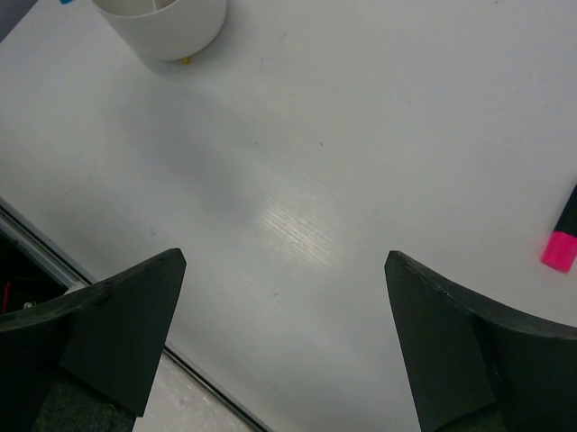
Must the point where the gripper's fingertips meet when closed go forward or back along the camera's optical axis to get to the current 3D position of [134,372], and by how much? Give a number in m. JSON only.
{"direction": "back", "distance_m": 0.041}

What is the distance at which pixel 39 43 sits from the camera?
50.8 cm

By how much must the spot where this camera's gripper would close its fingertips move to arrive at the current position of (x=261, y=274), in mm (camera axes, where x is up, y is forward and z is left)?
(-48, 237, 33)

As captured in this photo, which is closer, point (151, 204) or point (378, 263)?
point (378, 263)

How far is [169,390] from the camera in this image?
36.4 centimetres

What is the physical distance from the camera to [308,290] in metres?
0.375

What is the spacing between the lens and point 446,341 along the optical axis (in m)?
0.089

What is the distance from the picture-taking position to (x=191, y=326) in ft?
1.256

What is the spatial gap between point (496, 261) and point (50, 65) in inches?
24.65

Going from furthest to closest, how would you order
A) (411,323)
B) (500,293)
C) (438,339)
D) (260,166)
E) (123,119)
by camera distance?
(123,119) > (260,166) > (500,293) > (411,323) > (438,339)

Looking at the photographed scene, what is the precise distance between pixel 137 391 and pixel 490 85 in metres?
0.451

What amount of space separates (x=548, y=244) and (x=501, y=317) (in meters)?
0.336

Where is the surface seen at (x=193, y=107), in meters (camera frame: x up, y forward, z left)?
(0.135, 0.448, 0.131)

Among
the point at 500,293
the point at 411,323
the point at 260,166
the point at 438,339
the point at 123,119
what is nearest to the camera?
the point at 438,339

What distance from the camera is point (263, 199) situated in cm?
40.6

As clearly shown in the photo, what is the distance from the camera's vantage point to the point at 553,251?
34.0 centimetres

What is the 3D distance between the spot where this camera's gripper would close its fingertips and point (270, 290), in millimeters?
241

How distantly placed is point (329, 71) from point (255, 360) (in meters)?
0.345

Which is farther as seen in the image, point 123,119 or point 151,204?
point 123,119

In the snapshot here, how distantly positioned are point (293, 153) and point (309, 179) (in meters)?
0.038

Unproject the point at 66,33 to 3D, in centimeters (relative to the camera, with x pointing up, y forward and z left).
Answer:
(26.0, 50.6, 33.3)

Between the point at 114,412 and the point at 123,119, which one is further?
the point at 123,119

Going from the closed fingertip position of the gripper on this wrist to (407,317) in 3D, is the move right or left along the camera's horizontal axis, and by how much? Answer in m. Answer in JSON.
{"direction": "right", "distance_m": 0.044}

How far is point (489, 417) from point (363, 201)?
1.065 feet

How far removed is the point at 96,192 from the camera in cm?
43.7

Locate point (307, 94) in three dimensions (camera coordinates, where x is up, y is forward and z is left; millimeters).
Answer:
(145, 431, -14)

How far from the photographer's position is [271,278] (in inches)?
15.09
